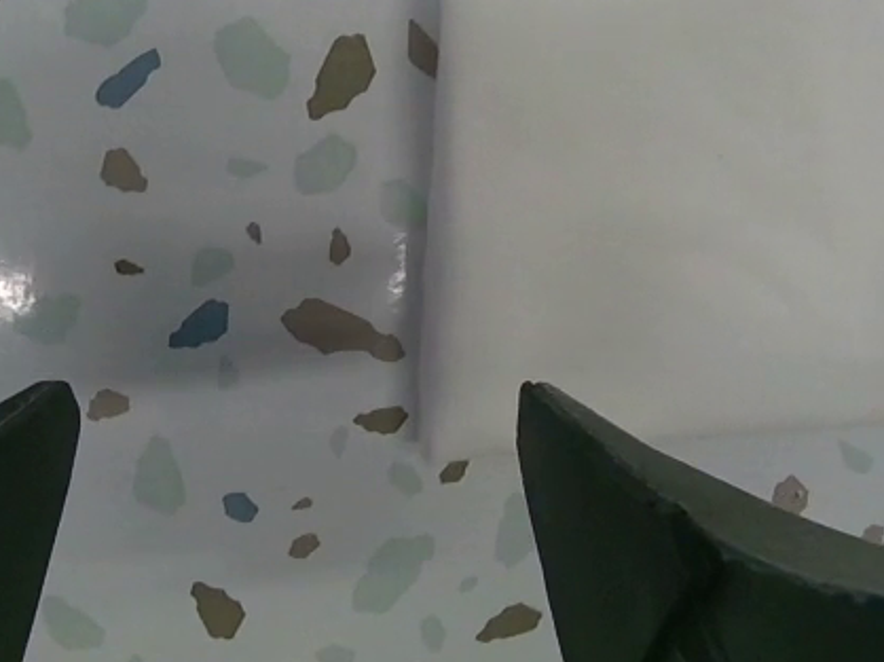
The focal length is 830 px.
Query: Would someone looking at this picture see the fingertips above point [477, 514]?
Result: Yes.
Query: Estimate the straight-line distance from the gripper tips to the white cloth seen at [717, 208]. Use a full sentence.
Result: Measured from the fingertips, the white cloth is 0.125 m away.
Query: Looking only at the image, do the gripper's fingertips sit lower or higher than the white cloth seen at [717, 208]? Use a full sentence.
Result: The gripper's fingertips are lower in the image.
